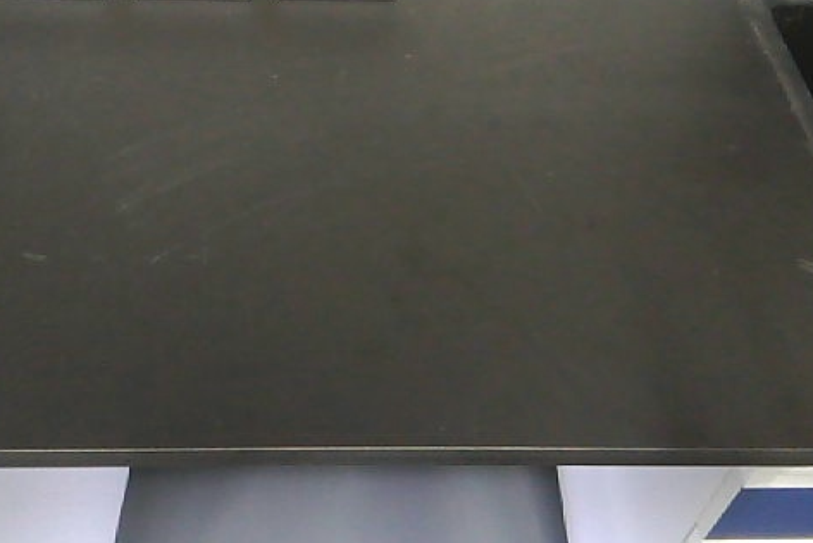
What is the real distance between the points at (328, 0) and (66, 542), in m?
0.704
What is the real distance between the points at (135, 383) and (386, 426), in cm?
18.4
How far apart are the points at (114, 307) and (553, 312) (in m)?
0.335
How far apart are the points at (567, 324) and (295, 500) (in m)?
0.850
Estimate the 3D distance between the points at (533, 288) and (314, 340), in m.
0.173
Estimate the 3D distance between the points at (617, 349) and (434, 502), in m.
0.812
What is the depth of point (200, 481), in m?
1.394
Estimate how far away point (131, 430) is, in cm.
58.5
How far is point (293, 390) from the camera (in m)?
0.607
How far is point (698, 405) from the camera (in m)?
0.598
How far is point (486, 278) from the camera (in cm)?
66.7
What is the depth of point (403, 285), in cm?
66.8
